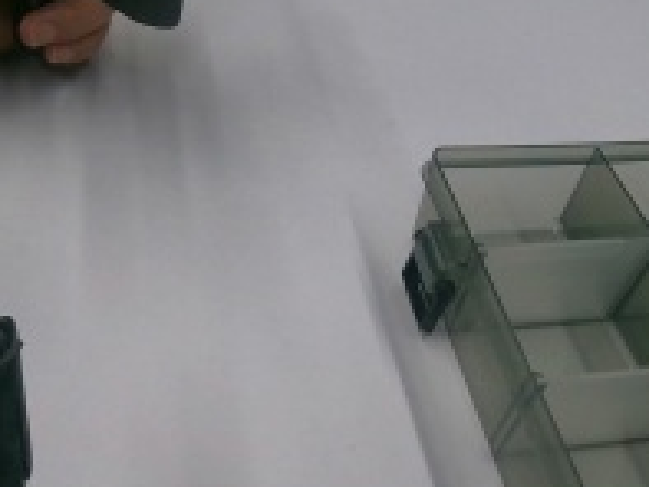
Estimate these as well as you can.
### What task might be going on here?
Possibly sorting items into compartments

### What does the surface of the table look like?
Plain and pale, with soft shadows

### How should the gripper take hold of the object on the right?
Gently, by its outer wall

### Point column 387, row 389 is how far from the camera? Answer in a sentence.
In camera coordinates, point column 387, row 389 has a depth of 23.2 cm.

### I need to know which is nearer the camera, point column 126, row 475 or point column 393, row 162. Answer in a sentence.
Of point column 126, row 475 and point column 393, row 162, the lower depth value goes to point column 126, row 475.

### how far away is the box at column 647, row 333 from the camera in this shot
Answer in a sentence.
Relative to the camera, the box at column 647, row 333 sits at a depth of 24.3 cm.

